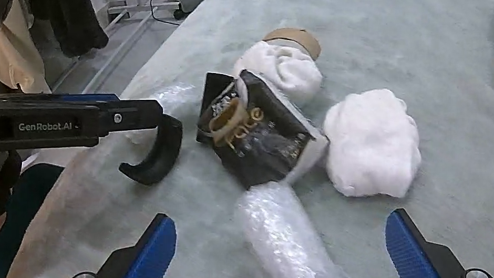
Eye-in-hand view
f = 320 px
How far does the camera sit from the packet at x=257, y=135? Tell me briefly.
The camera sees the packet at x=257, y=135 at a depth of 187mm.
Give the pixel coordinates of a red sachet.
There isn't a red sachet in this view.
